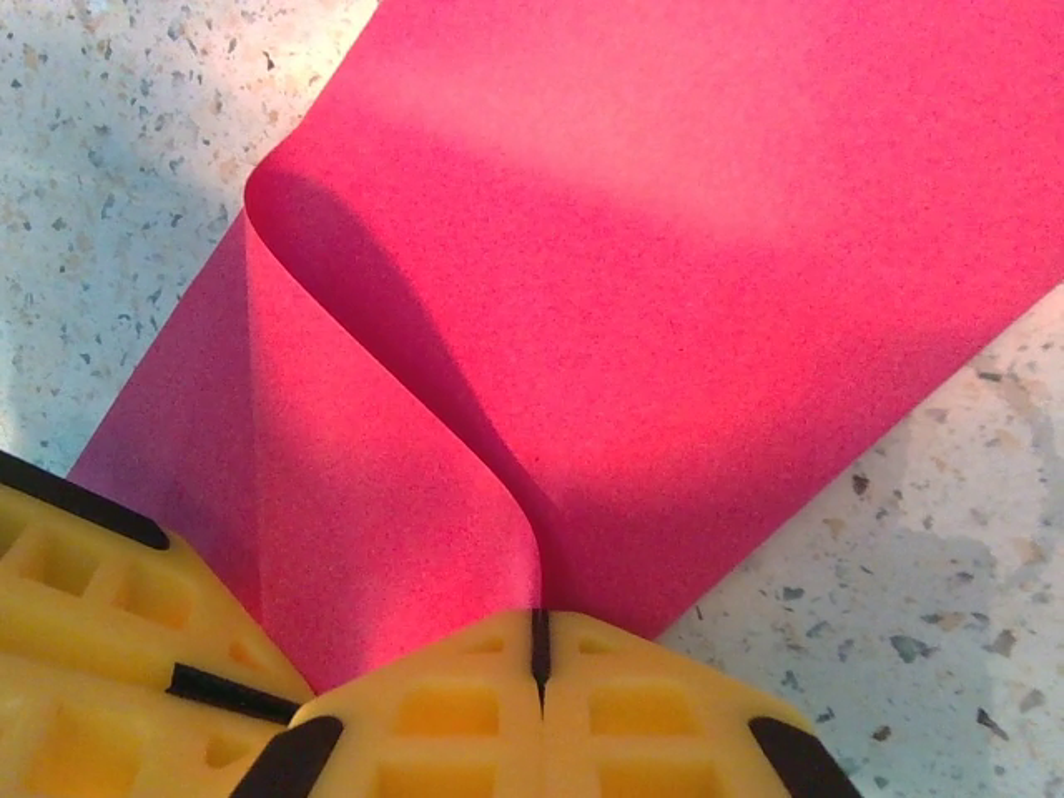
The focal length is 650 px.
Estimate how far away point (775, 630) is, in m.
0.085
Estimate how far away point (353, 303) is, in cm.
10.2
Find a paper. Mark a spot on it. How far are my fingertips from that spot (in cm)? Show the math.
Where the fingertips would meet: at (544, 647), depth: about 9.3 cm
Paper: at (586, 278), depth: about 8.9 cm
Ahead = object depth - fingertip depth = 8.9 - 9.3 = -0.4 cm
Right of the fingertips: about 0.6 cm
Down from the fingertips: about -5.2 cm
Distance = sqrt(ahead^2 + right^2 + down^2) = sqrt((-0.4)^2 + 0.6^2 + (-5.2)^2) = 5.2 cm
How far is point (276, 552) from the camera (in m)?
0.105
